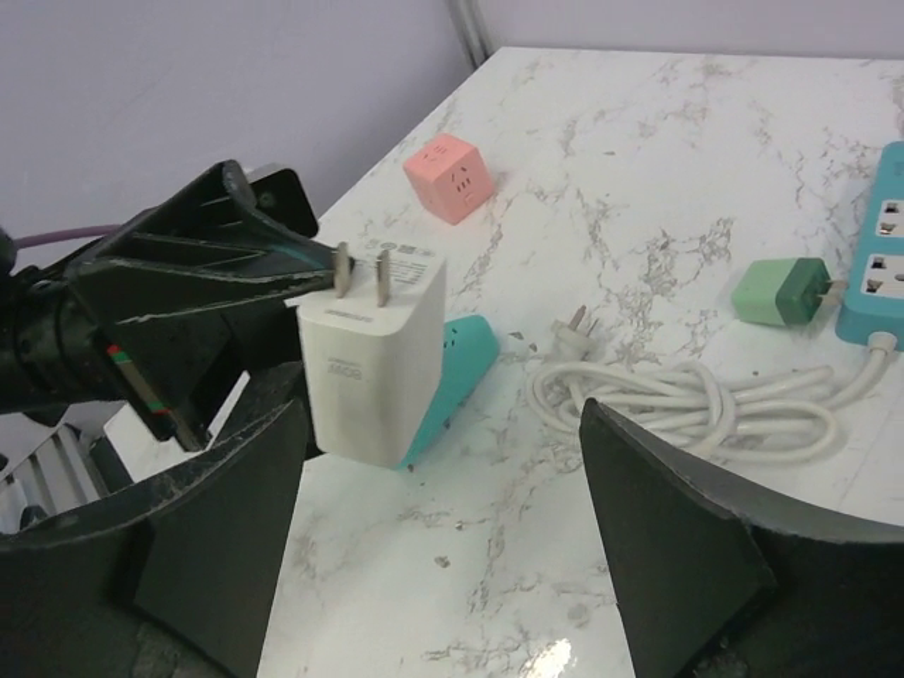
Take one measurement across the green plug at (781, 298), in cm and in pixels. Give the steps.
True span ~ 4.3 cm
Edges: (781, 260), (781, 325)
Span in the image = 325 - 260 = 65 px
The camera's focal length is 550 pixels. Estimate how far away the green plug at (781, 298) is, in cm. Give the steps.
Depth = focal length * true span / span in the image = 550 * 4.3 / 65 = 36.4 cm
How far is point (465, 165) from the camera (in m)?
0.54
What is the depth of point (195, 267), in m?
0.17
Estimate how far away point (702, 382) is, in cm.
32.3
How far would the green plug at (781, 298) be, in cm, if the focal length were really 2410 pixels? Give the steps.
Depth = focal length * true span / span in the image = 2410 * 4.3 / 65 = 159.4 cm
